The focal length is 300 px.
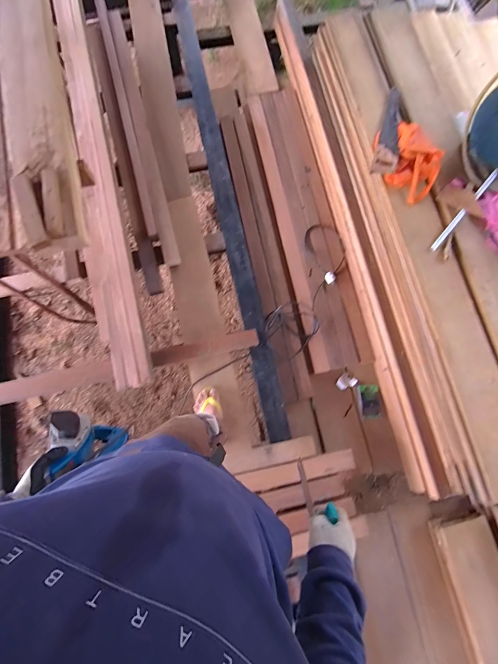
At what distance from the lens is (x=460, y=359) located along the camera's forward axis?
1.177 metres

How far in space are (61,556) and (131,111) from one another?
2056 millimetres

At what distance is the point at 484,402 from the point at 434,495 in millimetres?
443

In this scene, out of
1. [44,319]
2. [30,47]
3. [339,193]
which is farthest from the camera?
[44,319]

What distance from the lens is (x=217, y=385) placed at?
1.300m

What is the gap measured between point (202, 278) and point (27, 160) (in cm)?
74.2

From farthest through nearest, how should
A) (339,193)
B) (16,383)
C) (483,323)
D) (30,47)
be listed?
(339,193)
(16,383)
(483,323)
(30,47)

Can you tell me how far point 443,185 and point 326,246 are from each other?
0.541 metres

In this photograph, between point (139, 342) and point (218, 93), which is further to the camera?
point (218, 93)

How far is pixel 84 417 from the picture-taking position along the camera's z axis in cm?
75.1

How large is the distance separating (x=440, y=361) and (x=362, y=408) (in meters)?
0.403

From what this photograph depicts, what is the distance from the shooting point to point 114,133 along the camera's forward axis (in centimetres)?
158.9

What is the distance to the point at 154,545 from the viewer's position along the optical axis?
0.234m

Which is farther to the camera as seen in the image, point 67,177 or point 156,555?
point 67,177

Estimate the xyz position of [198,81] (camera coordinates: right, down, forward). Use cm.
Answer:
(-27.6, -137.6, 166.5)

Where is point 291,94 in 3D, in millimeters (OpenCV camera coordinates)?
(251, -1391, 1772)

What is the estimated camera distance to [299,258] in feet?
5.035

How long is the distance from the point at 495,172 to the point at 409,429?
1146mm

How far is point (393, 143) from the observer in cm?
129.8

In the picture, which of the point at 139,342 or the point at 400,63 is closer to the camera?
the point at 139,342

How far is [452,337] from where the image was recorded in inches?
47.06

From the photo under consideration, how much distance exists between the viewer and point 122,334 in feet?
4.235

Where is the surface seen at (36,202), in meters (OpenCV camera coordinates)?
(-0.564, -0.345, 0.805)
